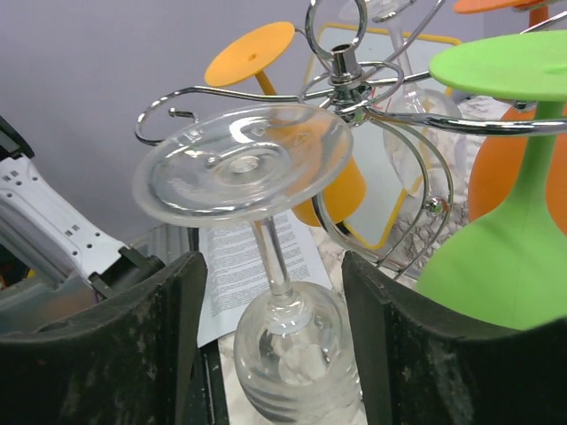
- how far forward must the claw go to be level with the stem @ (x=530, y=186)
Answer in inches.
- 0.4 in more.
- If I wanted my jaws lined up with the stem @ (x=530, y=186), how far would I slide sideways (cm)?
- 9.7 cm right to line up with the stem @ (x=530, y=186).
